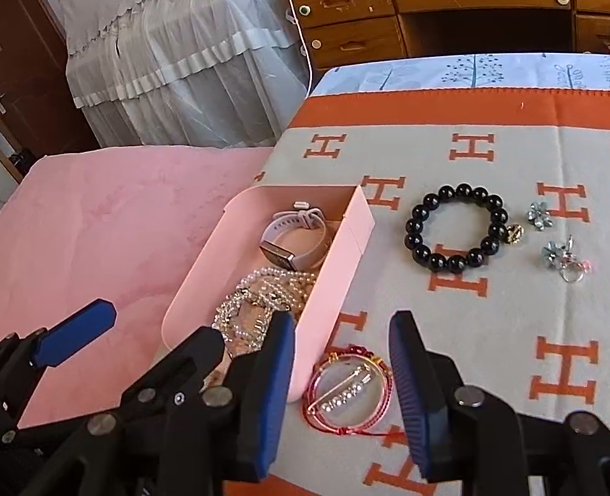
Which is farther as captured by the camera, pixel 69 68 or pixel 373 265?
pixel 69 68

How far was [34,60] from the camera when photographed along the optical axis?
2.30 m

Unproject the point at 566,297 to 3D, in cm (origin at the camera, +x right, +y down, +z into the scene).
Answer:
(18.5, 3.9, 23.2)

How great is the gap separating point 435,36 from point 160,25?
3.307ft

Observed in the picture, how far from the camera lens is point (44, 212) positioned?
3.600ft

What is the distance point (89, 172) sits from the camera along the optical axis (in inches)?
42.95

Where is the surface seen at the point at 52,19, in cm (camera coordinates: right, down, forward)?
(-213.4, -178.5, 228.8)

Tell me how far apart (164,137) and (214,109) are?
0.38 metres

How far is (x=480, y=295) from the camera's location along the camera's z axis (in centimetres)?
26.6

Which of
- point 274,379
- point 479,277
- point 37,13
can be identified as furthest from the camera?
point 37,13

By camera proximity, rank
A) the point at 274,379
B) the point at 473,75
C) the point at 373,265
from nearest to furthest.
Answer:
the point at 274,379
the point at 373,265
the point at 473,75

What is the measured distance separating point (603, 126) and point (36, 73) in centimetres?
344.5

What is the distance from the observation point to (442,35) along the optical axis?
1065mm

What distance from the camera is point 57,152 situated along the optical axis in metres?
2.66

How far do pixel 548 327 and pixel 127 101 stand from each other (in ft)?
6.16

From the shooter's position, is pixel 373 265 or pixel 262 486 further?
pixel 373 265

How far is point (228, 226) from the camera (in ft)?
1.22

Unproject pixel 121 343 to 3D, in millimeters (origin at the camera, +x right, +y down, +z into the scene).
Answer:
(-304, 159, 583)

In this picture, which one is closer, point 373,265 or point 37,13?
point 373,265

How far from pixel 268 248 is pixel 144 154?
798mm

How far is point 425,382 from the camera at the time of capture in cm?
8.4

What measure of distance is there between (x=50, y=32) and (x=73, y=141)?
3.146ft

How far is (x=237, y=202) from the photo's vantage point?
37.6cm
